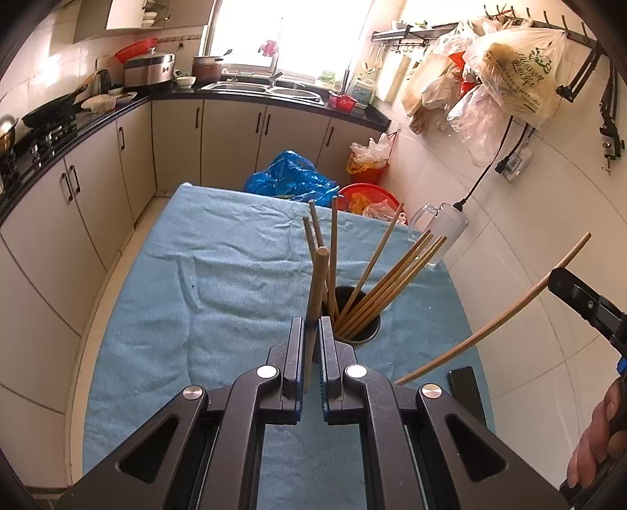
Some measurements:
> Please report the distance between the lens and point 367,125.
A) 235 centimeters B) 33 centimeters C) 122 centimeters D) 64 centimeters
C
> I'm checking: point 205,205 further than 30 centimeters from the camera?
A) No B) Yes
B
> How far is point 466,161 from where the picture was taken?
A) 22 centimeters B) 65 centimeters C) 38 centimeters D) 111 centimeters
B
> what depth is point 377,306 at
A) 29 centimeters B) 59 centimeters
A
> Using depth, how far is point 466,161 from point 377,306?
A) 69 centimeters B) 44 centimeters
A
